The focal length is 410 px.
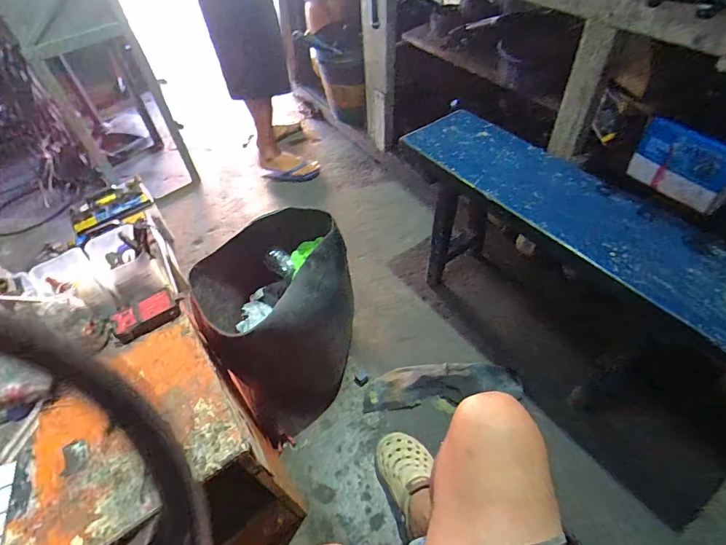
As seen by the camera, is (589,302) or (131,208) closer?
(589,302)

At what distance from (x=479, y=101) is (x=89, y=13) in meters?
1.235

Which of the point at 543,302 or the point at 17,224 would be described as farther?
the point at 17,224

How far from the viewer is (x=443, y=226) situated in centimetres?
120.4

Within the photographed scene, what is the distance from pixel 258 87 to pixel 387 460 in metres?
1.336

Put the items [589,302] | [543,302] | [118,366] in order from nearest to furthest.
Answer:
[118,366]
[589,302]
[543,302]

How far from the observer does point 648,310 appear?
0.747 metres

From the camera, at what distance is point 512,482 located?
486mm

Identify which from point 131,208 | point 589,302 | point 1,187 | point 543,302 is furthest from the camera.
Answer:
point 1,187

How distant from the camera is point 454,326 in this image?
4.239ft

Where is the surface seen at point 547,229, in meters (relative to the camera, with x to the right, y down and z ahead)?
(0.379, -0.089, 0.848)

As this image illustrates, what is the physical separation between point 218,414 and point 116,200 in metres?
1.122

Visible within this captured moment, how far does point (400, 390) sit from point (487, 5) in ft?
3.857

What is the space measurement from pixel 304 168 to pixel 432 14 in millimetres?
734

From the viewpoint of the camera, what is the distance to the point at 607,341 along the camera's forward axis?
94.6 cm

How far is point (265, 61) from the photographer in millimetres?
1471

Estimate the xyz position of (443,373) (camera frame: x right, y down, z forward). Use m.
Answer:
(0.213, 0.269, 1.100)

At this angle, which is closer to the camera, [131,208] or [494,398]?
[494,398]

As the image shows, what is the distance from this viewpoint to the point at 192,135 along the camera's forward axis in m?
2.089

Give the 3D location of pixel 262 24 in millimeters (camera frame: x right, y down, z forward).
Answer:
(-341, -841, 1401)

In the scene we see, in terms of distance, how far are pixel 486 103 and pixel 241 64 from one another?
34.38 inches

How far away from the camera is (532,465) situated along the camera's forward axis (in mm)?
496

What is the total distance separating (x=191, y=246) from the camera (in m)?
1.551
